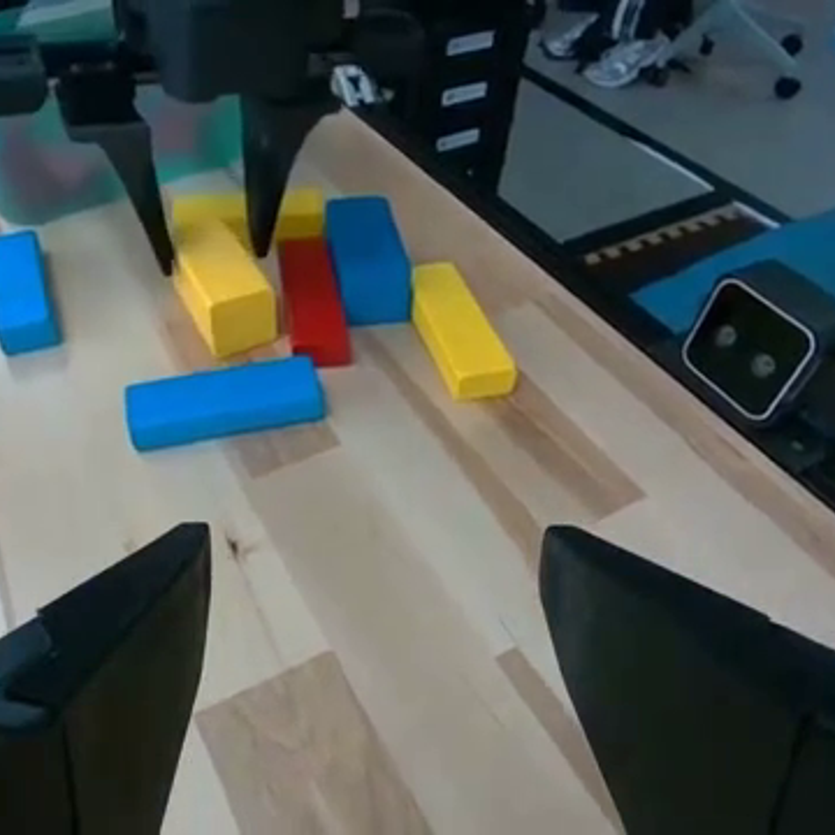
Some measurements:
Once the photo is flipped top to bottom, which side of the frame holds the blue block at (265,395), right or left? left
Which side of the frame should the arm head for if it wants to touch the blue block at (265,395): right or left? left
